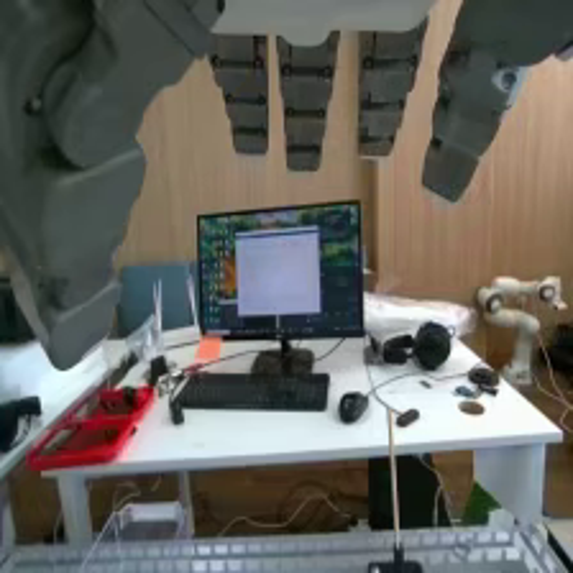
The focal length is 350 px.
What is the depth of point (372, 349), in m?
1.241
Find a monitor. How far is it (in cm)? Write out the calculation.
Pixel: (285, 272)
Edge pixels: (201, 274), (362, 269)
Span in the image = √((362 - 201)² + (274 - 269)²) = 161 px
Real span ≈ 53.9 cm
Depth = focal length × real span / span in the image = 350 × 53.9 / 161 = 117.2 cm
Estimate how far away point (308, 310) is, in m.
1.136
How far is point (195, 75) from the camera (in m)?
2.677
